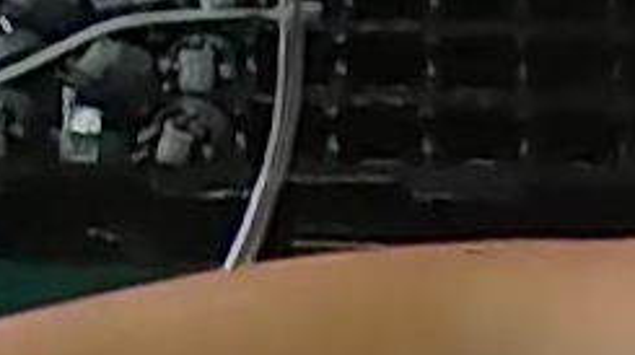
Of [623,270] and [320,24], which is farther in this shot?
[320,24]

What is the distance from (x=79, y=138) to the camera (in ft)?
1.798

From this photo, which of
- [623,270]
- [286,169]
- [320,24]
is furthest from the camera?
[320,24]

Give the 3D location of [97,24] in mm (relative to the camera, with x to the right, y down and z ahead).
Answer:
(-78, -54, 574)

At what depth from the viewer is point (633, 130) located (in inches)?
21.64

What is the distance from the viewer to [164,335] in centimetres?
38.5

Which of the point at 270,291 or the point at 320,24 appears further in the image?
the point at 320,24

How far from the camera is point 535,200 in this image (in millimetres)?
515

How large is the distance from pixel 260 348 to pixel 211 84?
0.210 meters

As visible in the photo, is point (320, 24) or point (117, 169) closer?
point (117, 169)

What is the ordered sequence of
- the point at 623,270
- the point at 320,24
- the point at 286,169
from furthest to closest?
the point at 320,24 → the point at 286,169 → the point at 623,270

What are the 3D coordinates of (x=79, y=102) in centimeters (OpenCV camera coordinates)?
(-8.1, -2.6, 55.7)

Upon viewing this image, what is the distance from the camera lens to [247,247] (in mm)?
532

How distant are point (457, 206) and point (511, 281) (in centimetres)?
15.2

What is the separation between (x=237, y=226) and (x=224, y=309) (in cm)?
14.5

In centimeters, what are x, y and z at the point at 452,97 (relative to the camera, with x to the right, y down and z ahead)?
(4.6, -2.7, 56.0)

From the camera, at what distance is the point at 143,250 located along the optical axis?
54.3 cm

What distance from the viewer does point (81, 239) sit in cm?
54.5

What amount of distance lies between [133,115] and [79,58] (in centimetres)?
3.5

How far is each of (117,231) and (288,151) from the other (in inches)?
2.46

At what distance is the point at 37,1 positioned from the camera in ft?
1.997

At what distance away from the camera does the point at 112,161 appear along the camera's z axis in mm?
543

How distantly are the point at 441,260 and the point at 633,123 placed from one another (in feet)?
0.633
